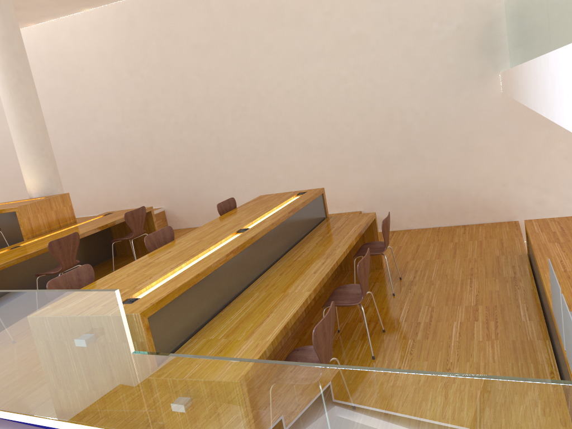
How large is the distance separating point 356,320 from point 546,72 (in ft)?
9.06

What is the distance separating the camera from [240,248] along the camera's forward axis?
3.46m

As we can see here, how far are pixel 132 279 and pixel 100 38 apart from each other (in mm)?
5699

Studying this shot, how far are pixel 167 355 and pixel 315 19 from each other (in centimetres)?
518

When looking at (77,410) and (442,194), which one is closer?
(77,410)

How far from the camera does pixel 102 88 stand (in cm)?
772

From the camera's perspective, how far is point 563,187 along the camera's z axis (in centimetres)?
576

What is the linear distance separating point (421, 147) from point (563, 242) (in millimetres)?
2514

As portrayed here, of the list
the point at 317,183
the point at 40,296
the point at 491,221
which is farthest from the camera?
the point at 317,183

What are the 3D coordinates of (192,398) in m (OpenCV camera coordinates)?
(-0.42, 0.84, 2.26)

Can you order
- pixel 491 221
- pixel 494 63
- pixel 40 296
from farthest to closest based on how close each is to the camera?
pixel 491 221 > pixel 494 63 > pixel 40 296

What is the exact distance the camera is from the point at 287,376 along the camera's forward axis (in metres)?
2.00

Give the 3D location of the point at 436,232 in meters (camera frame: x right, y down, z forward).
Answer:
(1.87, 0.23, 6.15)

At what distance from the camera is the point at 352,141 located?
652 cm

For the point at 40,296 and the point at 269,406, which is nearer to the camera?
the point at 269,406

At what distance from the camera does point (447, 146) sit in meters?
6.11

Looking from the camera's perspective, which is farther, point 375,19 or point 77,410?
point 375,19

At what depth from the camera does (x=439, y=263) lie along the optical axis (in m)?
5.05

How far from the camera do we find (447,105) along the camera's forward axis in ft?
19.7

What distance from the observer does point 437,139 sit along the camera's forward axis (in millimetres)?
6130

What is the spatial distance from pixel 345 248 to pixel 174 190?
4361mm

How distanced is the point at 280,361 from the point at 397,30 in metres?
5.06

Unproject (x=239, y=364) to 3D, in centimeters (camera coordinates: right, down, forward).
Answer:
(-20, 63, 209)
